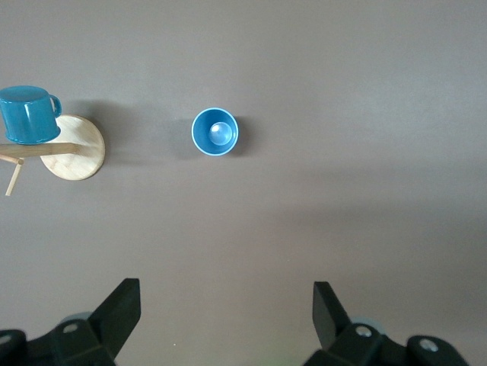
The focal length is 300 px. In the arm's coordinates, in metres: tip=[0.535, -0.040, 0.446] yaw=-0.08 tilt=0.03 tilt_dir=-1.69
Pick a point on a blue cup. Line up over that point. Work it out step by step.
Blue cup: pixel (31, 110)
Spot straight below the gripper: (241, 191)
Offset right in the picture ≈ -0.304 m
Offset up in the picture ≈ 0.148 m
Picture right, in the arm's axes = (cos(yaw), sin(yaw)) = (cos(-0.08), sin(-0.08)) = (0.997, -0.080)
Picture up, in the arm's axes = (-sin(yaw), cos(yaw)) = (0.080, 0.997)
Move = offset right × picture right + offset up × picture up = -0.304 × (0.997, -0.080) + 0.148 × (0.080, 0.997) = (-0.291, 0.172) m
New position = tip + move = (0.535, -0.040) + (-0.291, 0.172) = (0.244, 0.132) m
Length of the move = √((-0.291)² + 0.172²) = 0.338 m
Already lined up (within 0.02 m)? 0.338 ≥ 0.02, so no
